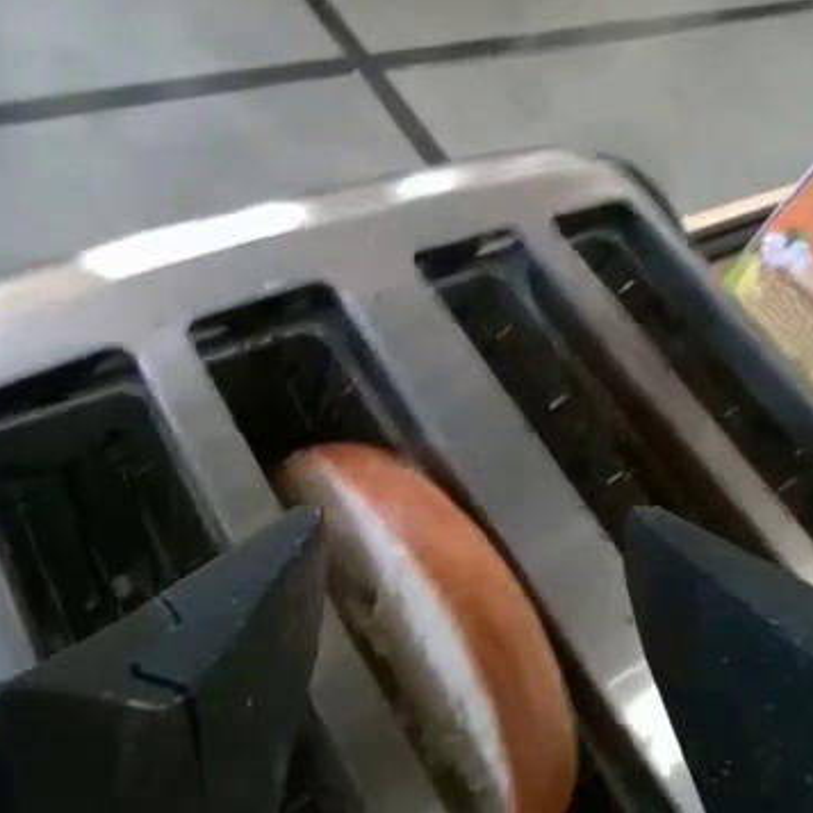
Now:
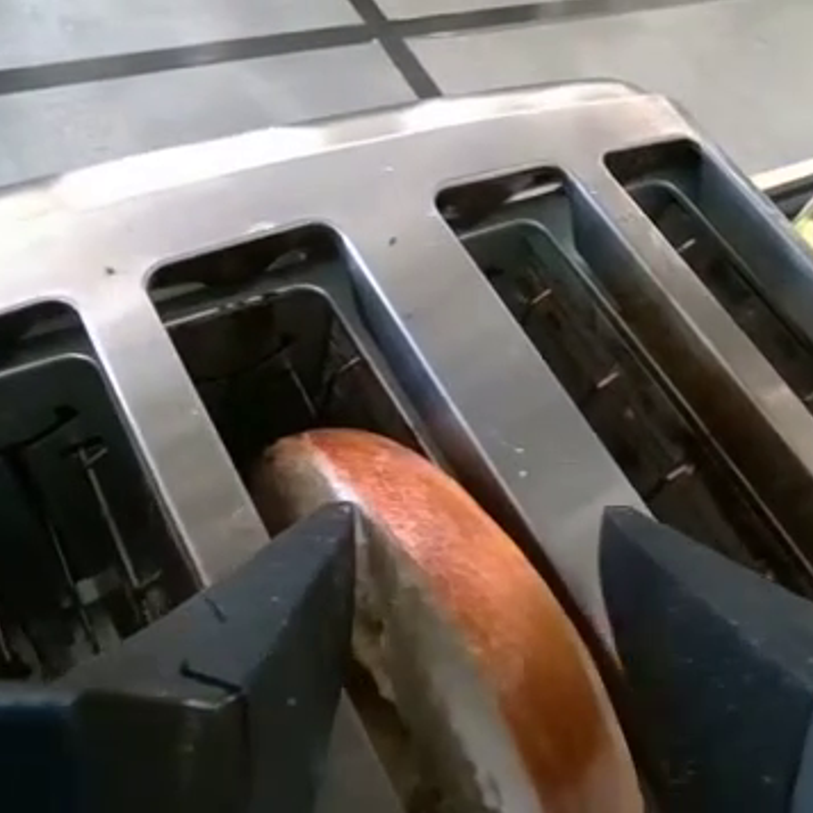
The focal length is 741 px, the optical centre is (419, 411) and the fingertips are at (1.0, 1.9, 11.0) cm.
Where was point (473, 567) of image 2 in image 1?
[450, 555]
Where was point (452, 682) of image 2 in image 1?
[436, 645]
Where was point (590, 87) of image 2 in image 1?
[544, 156]
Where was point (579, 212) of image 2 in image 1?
[534, 266]
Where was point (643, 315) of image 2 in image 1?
[586, 350]
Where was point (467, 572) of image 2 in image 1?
[446, 559]
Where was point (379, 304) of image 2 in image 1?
[368, 345]
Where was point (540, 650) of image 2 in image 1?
[507, 623]
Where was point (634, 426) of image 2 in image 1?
[583, 440]
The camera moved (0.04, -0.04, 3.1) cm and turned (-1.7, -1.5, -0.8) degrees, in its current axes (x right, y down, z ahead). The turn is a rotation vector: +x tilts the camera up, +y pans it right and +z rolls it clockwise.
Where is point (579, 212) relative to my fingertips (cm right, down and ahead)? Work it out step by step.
In image 1: (534, 266)
Lens distortion: small
Without the rotation = (534, 266) rotated by (1.7, 1.5, 0.8) degrees = (557, 244)
Disparity in y = 244 - 212 = 32 px
Pixels from centre = 244 - 411 = -167 px
Depth = (focal length * move down - pixels from centre * move ahead) / disparity = (741 * (-0.04) - (-167) * 3.1) / 32 = (-29.64 - (-517.7)) / 32 = 488.06 / 32 = 15.3 cm
Right of the camera = (x - centre x) * depth / focal length = (579 - 419) * 15.3 / 741 = 3.3 cm
Down from the camera = (y - centre y) * depth / focal length = (212 - 411) * 15.3 / 741 = -4.1 cm
Offset = (right, down, depth) - fingertips = (3.3, -4.1, 15.3) - (1.0, 1.9, 11.0) = (2.3, -6.0, 4.3) cm
Between the fingers? no
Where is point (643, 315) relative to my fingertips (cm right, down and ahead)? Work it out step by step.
In image 1: (586, 350)
Lens distortion: small
Without the rotation = (586, 350) rotated by (1.7, 1.5, 0.8) degrees = (608, 330)
Disparity in x = 608 - 643 = -35 px
Pixels from centre = 608 - 419 = 189 px
Depth = (focal length * move right - pixels from centre * move ahead) / disparity = (741 * 0.04 - 189 * 3.1) / (-35) = (29.64 - 585.9) / (-35) = -556.26 / (-35) = 15.9 cm
Right of the camera = (x - centre x) * depth / focal length = (643 - 419) * 15.9 / 741 = 4.8 cm
Down from the camera = (y - centre y) * depth / focal length = (315 - 411) * 15.9 / 741 = -2.1 cm
Offset = (right, down, depth) - fingertips = (4.8, -2.1, 15.9) - (1.0, 1.9, 11.0) = (3.8, -4.0, 4.9) cm
Between the fingers? no
